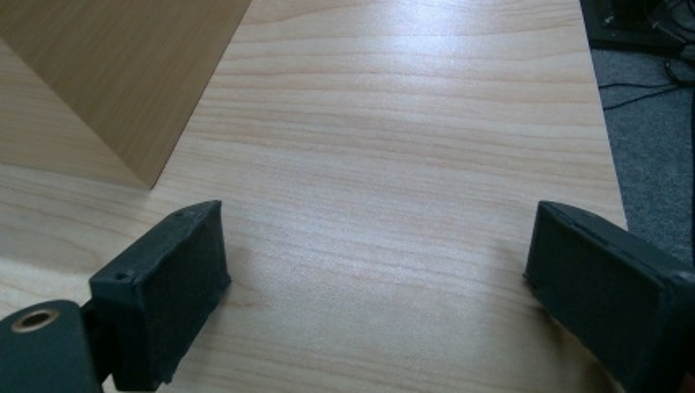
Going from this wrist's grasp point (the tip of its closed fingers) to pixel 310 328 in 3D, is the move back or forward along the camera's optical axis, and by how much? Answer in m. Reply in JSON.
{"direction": "back", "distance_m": 0.019}

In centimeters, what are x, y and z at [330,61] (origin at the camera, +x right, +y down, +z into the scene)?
(-0.7, -5.4, 14.1)

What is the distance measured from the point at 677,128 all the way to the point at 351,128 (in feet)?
3.998

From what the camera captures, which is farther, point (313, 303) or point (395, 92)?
point (395, 92)

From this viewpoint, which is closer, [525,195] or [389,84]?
[525,195]

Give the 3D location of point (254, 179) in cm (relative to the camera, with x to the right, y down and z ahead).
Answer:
(-3.0, -0.5, 11.5)

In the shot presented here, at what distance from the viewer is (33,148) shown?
10.3cm

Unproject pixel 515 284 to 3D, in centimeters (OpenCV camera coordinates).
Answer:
(4.7, 2.5, 9.9)

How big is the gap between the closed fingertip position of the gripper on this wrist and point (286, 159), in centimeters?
3.5

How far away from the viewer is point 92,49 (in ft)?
0.275

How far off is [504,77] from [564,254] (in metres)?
0.086

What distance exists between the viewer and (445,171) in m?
0.117

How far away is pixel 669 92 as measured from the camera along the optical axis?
1009mm

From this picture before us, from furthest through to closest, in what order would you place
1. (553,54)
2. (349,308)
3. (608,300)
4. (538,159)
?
(553,54), (538,159), (349,308), (608,300)

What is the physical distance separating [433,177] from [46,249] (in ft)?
0.389

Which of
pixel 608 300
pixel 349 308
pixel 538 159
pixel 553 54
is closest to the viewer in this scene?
pixel 608 300

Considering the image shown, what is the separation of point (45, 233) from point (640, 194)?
1.102m

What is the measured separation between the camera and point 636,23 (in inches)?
43.52

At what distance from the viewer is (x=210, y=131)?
12.5 cm

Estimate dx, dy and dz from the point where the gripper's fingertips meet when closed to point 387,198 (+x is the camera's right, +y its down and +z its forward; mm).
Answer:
(4, -6, 0)

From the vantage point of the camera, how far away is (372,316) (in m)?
0.095

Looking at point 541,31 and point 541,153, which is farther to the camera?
point 541,31

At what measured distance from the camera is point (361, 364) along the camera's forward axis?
89mm

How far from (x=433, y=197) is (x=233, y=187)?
0.064 meters

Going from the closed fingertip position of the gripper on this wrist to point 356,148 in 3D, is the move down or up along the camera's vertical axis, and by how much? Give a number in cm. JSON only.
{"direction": "up", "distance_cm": 2.3}

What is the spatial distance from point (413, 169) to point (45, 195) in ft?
0.387

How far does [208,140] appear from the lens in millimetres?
123
